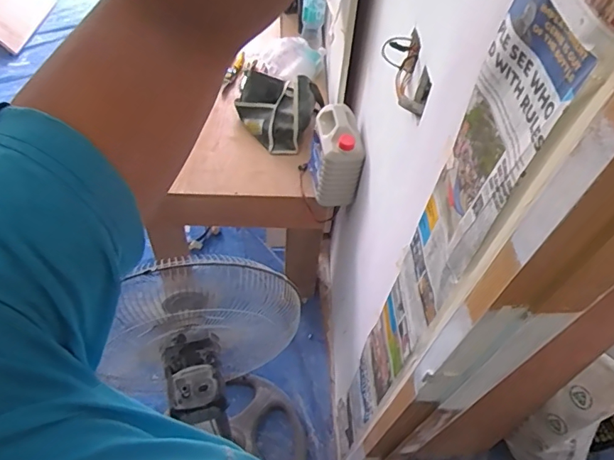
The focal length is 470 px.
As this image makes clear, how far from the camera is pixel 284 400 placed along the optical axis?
1.57m

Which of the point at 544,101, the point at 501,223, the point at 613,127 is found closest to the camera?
the point at 613,127

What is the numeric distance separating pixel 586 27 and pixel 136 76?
30.2 cm

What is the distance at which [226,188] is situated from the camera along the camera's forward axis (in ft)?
4.38

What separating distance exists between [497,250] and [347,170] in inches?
30.72

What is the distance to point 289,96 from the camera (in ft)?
4.70

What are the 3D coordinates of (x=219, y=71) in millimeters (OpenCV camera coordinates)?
(-52, -94, 280)

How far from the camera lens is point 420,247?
706 millimetres

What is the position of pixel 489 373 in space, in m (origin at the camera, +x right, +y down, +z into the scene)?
(0.253, 0.199, 0.650)

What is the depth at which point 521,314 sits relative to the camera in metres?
0.51

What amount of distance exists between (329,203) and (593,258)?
37.72 inches

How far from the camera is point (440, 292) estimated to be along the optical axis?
62.3cm

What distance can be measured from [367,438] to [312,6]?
1.34 metres

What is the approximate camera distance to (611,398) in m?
1.09

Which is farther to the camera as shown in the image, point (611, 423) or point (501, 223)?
point (611, 423)

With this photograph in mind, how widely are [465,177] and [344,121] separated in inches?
27.04

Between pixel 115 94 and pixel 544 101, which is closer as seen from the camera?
pixel 115 94

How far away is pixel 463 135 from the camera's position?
1.828 ft

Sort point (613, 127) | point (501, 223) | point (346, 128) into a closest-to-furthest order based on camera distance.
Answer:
1. point (613, 127)
2. point (501, 223)
3. point (346, 128)

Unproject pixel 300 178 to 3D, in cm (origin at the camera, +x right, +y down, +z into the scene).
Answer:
(-1.8, -15.0, 137.2)

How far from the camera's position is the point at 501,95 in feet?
1.51

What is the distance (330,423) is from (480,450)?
1.609ft
